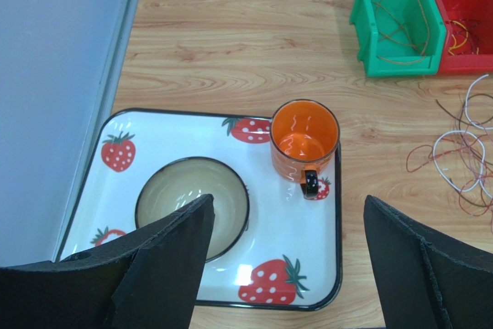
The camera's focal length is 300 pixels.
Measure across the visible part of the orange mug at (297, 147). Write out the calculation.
Physical size: about 11.0 cm
Endpoints: (285, 178), (317, 101)
Size in the image = sqrt((317 - 285)^2 + (178 - 101)^2) = 83 px
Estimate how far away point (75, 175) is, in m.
0.434
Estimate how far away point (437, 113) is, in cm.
49.6
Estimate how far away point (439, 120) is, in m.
0.490
